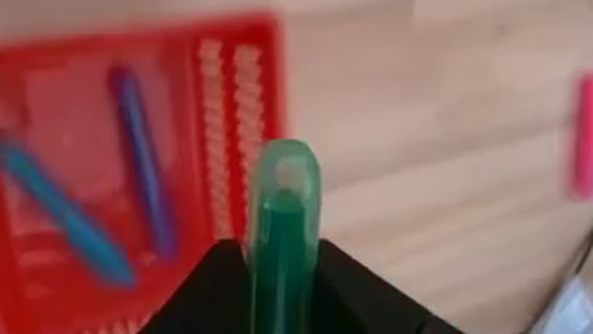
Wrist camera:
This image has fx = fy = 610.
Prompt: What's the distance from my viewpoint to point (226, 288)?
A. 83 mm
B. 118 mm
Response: A

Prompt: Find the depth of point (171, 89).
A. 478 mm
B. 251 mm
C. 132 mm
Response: B

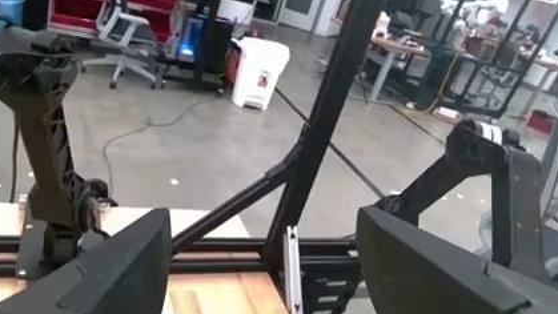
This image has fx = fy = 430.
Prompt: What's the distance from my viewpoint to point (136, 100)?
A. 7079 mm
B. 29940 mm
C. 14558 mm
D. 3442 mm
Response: D

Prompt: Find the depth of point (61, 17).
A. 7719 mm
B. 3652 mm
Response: B

